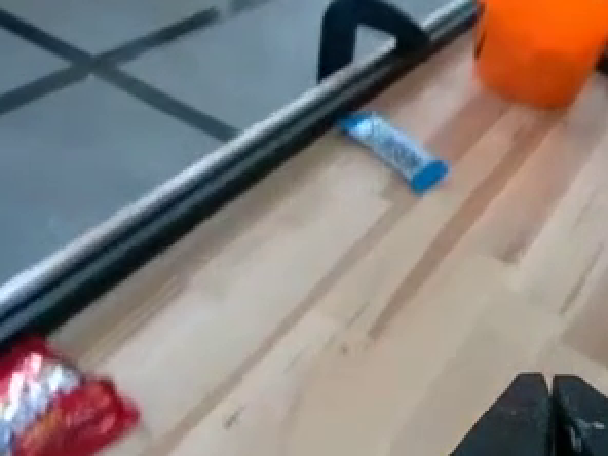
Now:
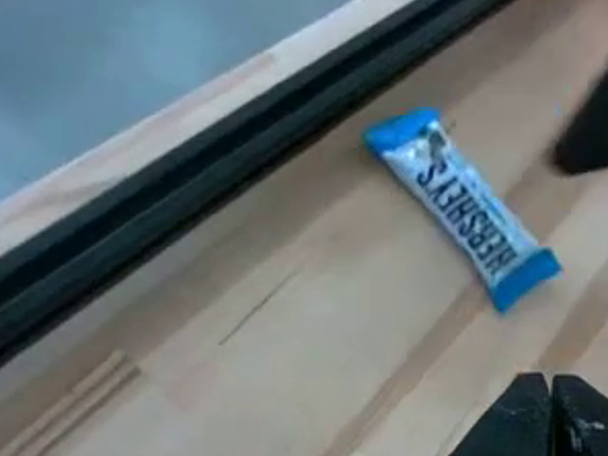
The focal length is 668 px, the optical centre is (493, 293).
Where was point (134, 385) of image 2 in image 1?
[183, 290]
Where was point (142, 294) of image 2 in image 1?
[181, 252]
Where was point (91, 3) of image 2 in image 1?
hidden
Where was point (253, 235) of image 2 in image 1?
[237, 221]
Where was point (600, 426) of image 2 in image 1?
on the gripper
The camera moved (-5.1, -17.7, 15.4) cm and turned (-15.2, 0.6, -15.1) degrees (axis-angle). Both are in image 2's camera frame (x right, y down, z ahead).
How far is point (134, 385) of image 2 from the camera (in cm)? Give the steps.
Match in image 1: (183, 290)
Lens distortion: small
Without the rotation = (183, 290) rotated by (15.2, -0.6, 15.1) degrees = (194, 21)
Disparity in y = 21 - 385 = -364 px
Pixels from centre = 21 - 293 = -272 px
Depth = (focal length * move down - pixels from centre * move ahead) / disparity = (668 * (-17.7) - (-272) * 15.4) / (-364) = (-11823.6 - (-4188.8)) / (-364) = -7634.8 / (-364) = 21.0 cm
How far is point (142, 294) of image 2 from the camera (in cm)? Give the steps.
Match in image 1: (181, 252)
Lens distortion: small
Without the rotation = (181, 252) rotated by (15.2, -0.6, 15.1) degrees = (197, -22)
Disparity in y = -22 - 294 = -316 px
Pixels from centre = -22 - 293 = -315 px
Depth = (focal length * move down - pixels from centre * move ahead) / disparity = (668 * (-17.7) - (-315) * 15.4) / (-316) = (-11823.6 - (-4851)) / (-316) = -6972.6 / (-316) = 22.1 cm
